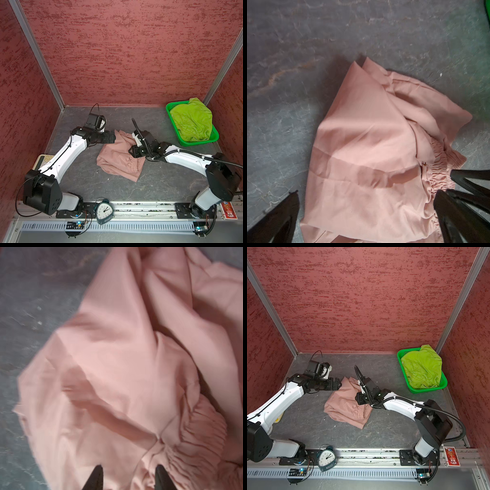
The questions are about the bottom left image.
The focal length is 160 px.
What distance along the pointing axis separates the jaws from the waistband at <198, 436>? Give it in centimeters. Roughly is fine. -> 3 centimeters.
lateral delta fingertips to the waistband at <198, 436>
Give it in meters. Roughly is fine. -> Something like 0.05 meters to the right.
